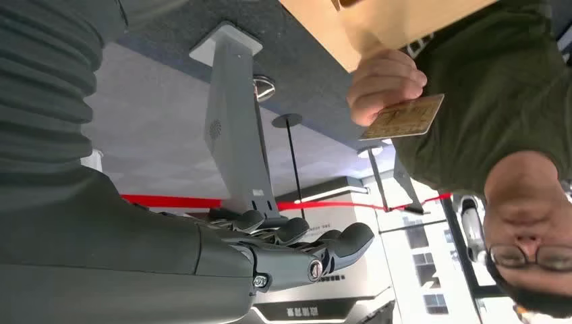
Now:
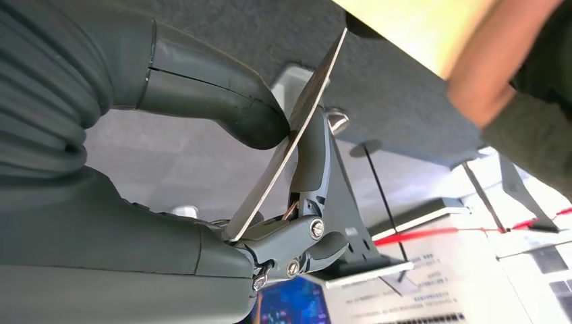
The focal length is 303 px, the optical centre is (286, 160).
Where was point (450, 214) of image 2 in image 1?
[350, 191]
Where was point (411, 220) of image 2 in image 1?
[317, 193]
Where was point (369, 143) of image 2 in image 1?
[291, 116]
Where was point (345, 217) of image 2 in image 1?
[254, 179]
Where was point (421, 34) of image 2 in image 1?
[334, 31]
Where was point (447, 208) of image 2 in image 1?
[349, 186]
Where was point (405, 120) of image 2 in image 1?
[326, 101]
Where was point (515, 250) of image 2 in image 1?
[394, 227]
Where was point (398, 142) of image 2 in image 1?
[316, 120]
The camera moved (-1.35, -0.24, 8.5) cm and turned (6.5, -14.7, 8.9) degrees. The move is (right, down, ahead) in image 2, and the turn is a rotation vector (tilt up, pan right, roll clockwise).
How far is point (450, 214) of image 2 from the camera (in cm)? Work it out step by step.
Same point in image 1: (350, 191)
Lens distortion: small
Corrected for the turn = (350, 191) rotated by (-6.5, 14.7, -8.9) degrees = (447, 213)
Shift in x = 447 - 450 = -3 px, too small to triangulate
Depth by eye: about 562.7 cm
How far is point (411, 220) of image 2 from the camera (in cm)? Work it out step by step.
Same point in image 1: (317, 193)
Lens distortion: small
Corrected for the turn = (317, 193) rotated by (-6.5, 14.7, -8.9) degrees = (409, 220)
Shift in x = 409 - 411 = -2 px, too small to triangulate
Depth by eye: about 595.7 cm
